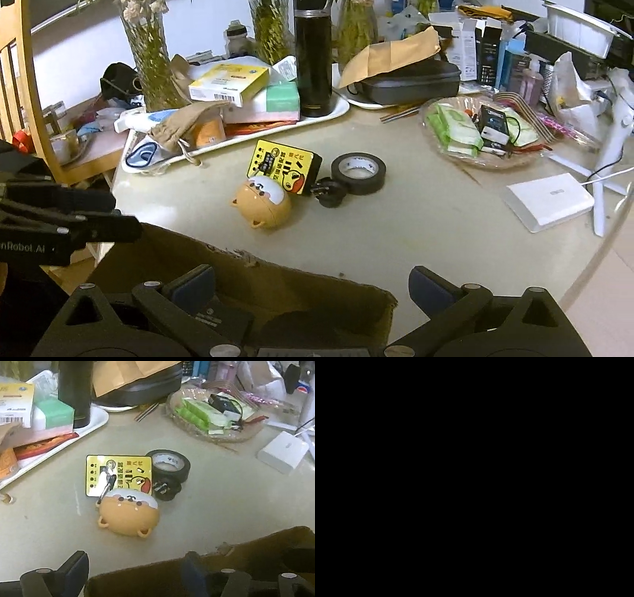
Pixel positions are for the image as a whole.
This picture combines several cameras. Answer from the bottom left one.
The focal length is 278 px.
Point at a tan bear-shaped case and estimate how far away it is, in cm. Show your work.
Location: (129, 515)
Endpoints: (98, 507), (158, 517)
Apparent span = sqrt((158 - 98)^2 + (517 - 507)^2) = 61 px
Real span: about 6.9 cm
Distance from the camera = focal length * real span / apparent span = 278 * 6.9 / 61 = 31.4 cm
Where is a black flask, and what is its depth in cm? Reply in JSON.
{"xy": [76, 362], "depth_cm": 43.4}
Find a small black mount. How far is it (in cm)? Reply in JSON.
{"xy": [166, 489], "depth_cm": 37.4}
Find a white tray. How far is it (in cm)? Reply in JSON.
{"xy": [79, 436], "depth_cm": 45.8}
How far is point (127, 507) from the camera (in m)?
0.306
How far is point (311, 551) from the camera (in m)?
0.156
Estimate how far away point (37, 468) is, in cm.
41.2
